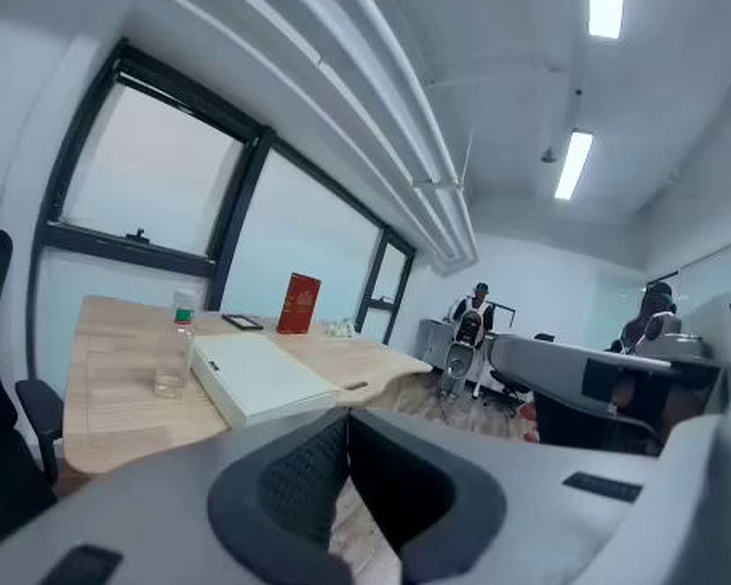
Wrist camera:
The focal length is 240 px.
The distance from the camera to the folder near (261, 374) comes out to 1.5 feet.
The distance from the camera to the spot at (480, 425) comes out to 7.4 feet.
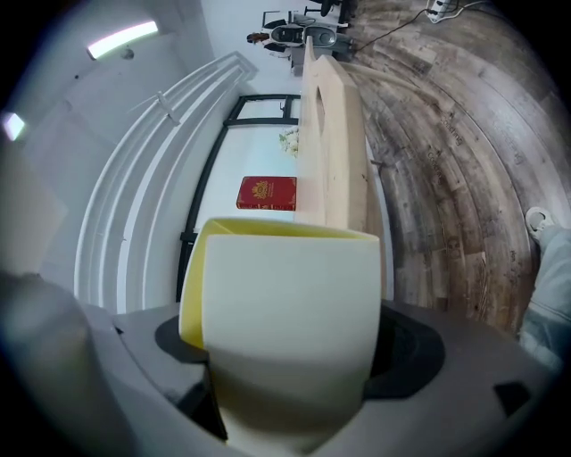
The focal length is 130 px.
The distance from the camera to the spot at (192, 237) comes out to 3.5 feet.
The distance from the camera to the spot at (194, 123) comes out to 3.9 feet.
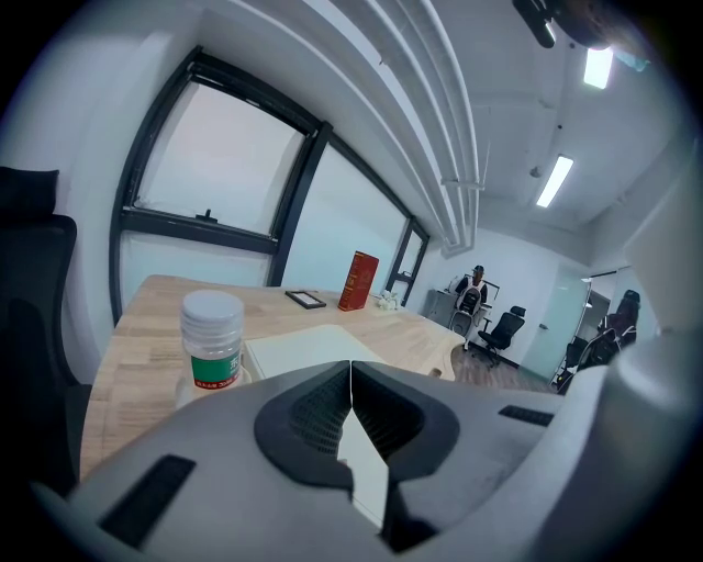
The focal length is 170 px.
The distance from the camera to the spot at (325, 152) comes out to 3.3 feet.
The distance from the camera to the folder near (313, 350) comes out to 1.0 feet.
